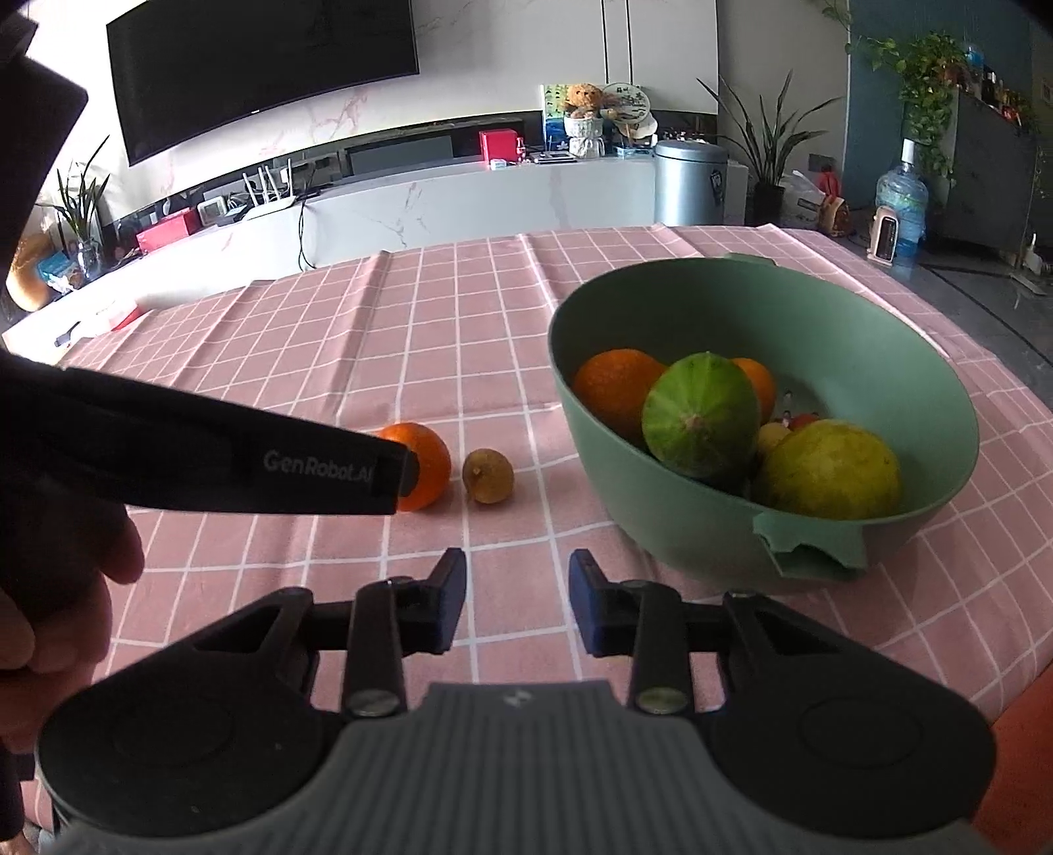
(1) Depth reading at the small brown fruit @ (487, 476)?
Solution: Approx. 22 cm.
(2) I need the width of the small brown fruit @ (487, 476).
Solution: Approx. 2 cm.
(3) Which sits in front relative to the camera, the bowl @ (846, 357) or the green fruit @ (699, 419)?
Solution: The green fruit.
